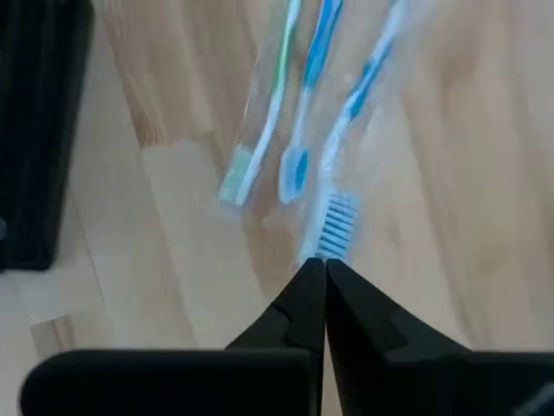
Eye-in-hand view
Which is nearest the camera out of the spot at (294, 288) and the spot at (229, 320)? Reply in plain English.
The spot at (294, 288), I think.

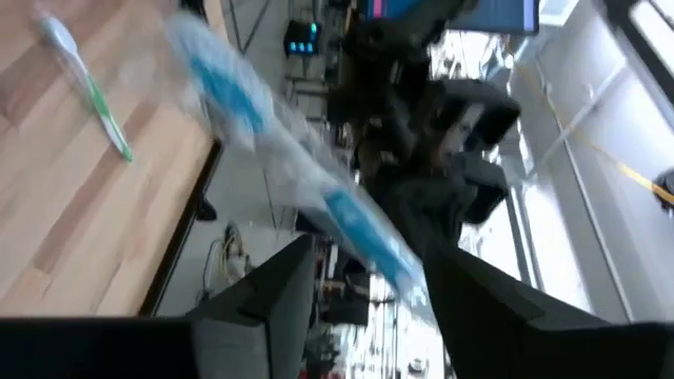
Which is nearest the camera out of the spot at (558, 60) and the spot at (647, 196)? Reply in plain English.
The spot at (647, 196), I think.

